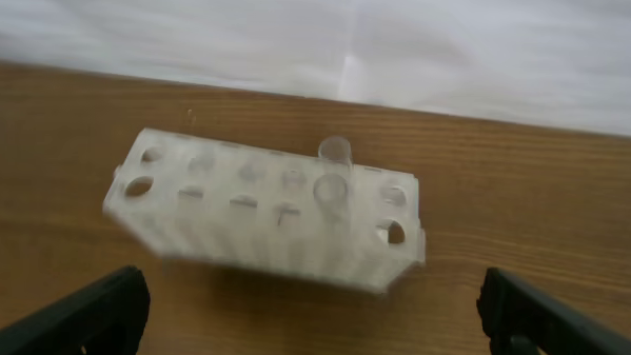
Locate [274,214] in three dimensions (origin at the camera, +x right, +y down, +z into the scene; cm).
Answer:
(-2.4, 2.2, 20.0)

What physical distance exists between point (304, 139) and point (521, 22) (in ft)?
0.68

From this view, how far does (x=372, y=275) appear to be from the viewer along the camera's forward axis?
261 mm

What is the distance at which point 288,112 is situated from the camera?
1.164ft

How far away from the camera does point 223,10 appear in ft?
0.96

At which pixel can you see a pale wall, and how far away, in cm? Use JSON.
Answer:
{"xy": [398, 42], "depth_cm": 30.5}

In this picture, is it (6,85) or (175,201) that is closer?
(175,201)

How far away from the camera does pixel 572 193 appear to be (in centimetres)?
32.9

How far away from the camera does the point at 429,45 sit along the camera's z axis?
305mm

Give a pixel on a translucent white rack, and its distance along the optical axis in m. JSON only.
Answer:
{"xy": [262, 215], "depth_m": 0.201}

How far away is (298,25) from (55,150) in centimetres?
24.9

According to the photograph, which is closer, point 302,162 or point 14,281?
point 302,162

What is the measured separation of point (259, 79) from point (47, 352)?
1.045 feet

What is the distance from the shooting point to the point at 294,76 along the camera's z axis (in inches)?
13.60

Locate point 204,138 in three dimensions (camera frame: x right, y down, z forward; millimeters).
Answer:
(-107, -37, 332)

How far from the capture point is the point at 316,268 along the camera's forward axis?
0.851 ft

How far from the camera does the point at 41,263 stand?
0.855ft

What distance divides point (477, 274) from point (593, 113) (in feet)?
0.73

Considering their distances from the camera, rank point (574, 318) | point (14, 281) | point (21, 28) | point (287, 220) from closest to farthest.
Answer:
point (574, 318), point (287, 220), point (14, 281), point (21, 28)
